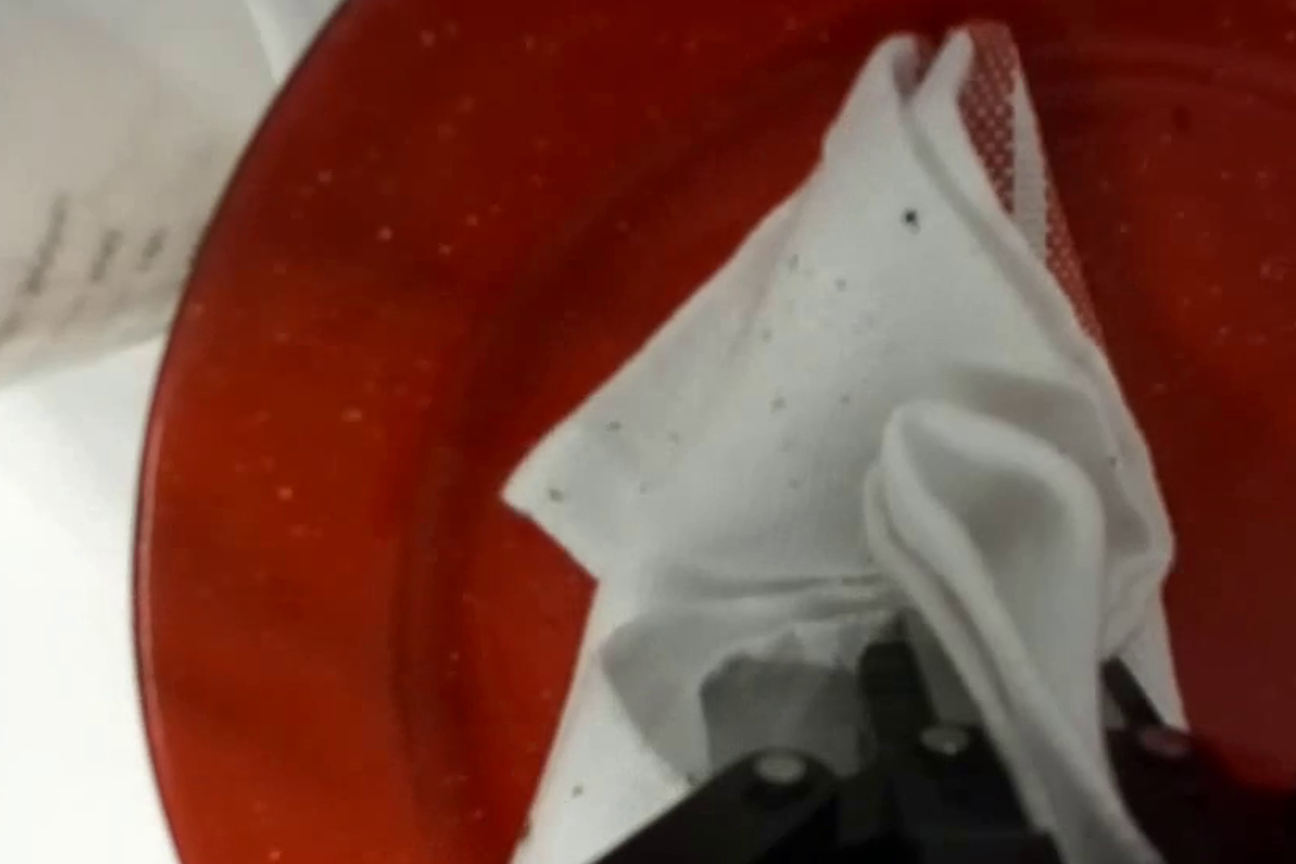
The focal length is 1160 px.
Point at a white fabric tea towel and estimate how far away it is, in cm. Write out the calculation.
Location: (854, 455)
Endpoints: (514, 476), (1157, 491)
Size in pixels = √((1157 - 514)² + (491 - 476)²) = 643 px
Real size ≈ 8.8 cm
Distance = focal length × real size / size in pixels = 1160 × 8.8 / 643 = 15.9 cm
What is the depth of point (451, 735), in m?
0.18
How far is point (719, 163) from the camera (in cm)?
16.1
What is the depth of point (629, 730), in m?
0.15
